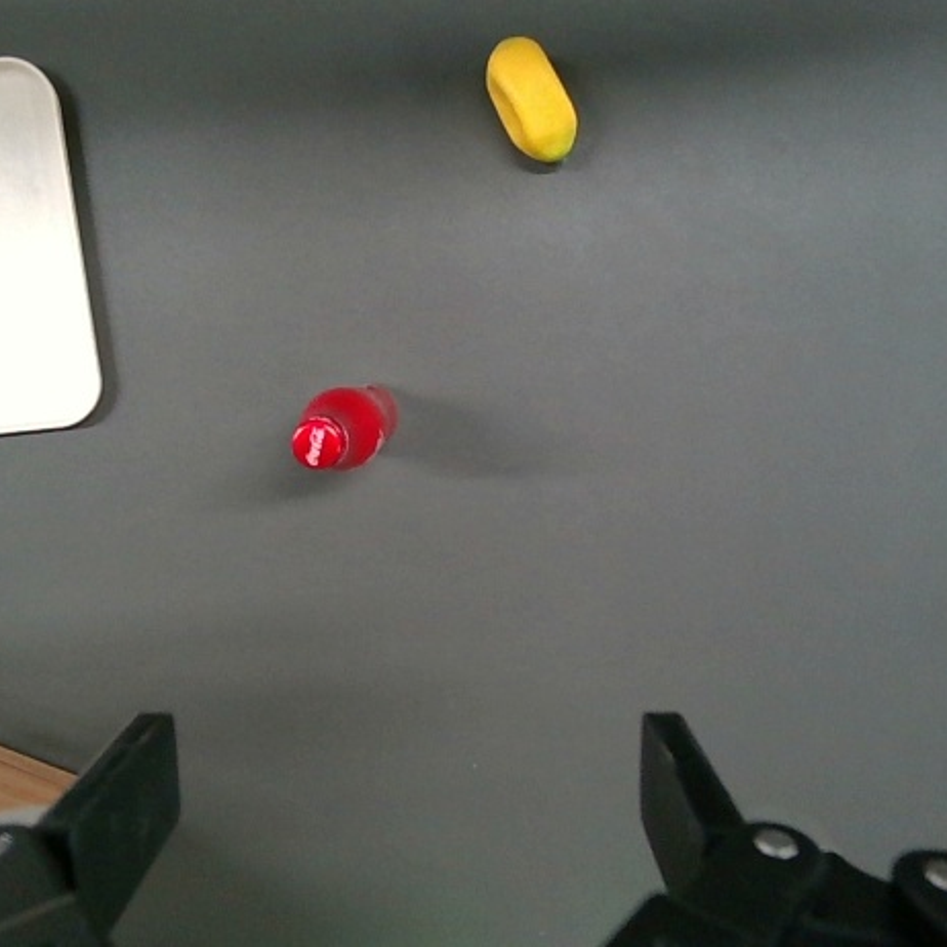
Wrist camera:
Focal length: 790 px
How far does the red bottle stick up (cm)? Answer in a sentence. In this pose, the height of the red bottle is 14.7 cm.
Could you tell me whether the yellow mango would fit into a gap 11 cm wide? Yep.
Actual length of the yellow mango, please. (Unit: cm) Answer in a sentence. The true length of the yellow mango, not its pixel size, is 8.6 cm.
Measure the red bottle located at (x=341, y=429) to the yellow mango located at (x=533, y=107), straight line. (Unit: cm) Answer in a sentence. Taking depth into account, the red bottle located at (x=341, y=429) and the yellow mango located at (x=533, y=107) are 25.6 cm apart.
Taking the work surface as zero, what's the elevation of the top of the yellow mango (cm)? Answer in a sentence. The top of the yellow mango is 5.0 cm above the work surface.
